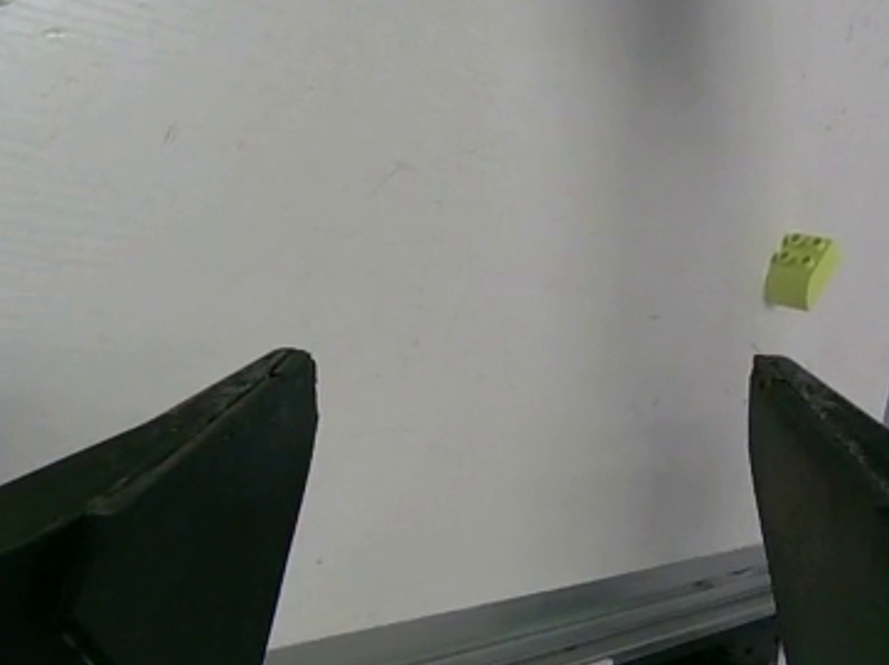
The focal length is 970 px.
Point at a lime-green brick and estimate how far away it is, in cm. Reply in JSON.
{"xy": [804, 267], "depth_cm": 62.7}
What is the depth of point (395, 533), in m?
0.441
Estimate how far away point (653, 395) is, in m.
0.570
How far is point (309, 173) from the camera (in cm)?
37.7
